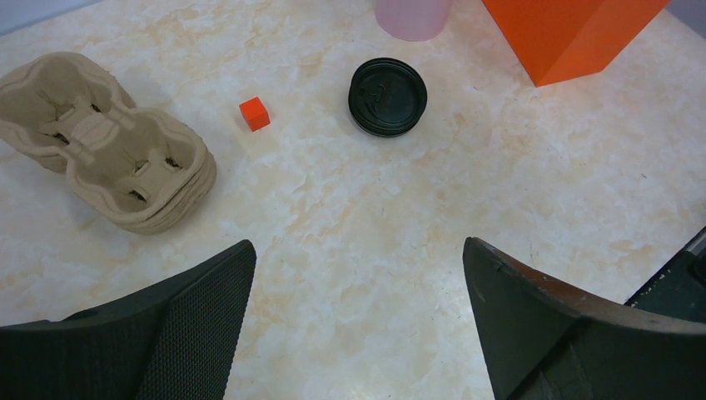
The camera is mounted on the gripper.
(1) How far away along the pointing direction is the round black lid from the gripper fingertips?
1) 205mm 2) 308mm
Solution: 2) 308mm
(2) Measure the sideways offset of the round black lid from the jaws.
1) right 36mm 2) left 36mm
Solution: 1) right 36mm
